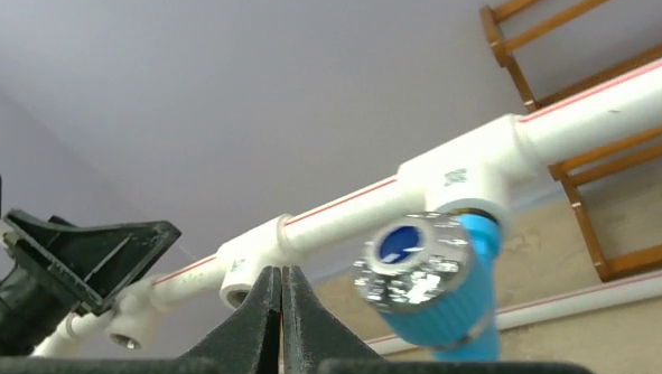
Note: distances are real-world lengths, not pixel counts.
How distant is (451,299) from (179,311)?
87.7cm

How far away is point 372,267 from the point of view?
15.8 centimetres

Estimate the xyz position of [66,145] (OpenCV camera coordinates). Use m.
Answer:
(-0.481, -0.077, 0.850)

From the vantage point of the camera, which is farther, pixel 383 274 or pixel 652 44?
pixel 652 44

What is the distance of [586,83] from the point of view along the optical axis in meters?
0.623

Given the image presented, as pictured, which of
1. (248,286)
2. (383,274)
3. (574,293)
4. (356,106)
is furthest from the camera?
(356,106)

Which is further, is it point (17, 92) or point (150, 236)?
point (17, 92)

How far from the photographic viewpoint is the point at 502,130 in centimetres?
23.5

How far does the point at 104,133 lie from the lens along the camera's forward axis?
0.818m

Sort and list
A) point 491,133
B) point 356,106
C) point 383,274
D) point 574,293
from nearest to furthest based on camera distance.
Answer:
1. point 383,274
2. point 491,133
3. point 574,293
4. point 356,106

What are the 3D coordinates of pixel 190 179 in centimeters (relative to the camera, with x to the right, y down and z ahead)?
(-25.0, -1.3, 85.0)

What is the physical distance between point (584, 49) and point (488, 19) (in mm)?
141

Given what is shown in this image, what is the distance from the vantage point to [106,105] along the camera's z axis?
2.557ft

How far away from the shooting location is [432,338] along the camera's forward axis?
152 mm

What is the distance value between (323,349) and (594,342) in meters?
0.565

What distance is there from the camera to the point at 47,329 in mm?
368

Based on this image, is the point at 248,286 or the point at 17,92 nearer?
the point at 248,286

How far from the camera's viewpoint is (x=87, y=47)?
28.17 inches

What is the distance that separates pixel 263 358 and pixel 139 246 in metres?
0.320

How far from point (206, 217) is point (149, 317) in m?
0.531

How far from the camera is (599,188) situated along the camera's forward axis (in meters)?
0.692

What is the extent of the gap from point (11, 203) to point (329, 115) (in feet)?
1.730

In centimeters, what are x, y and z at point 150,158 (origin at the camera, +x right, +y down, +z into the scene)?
(-31.8, -5.0, 83.6)
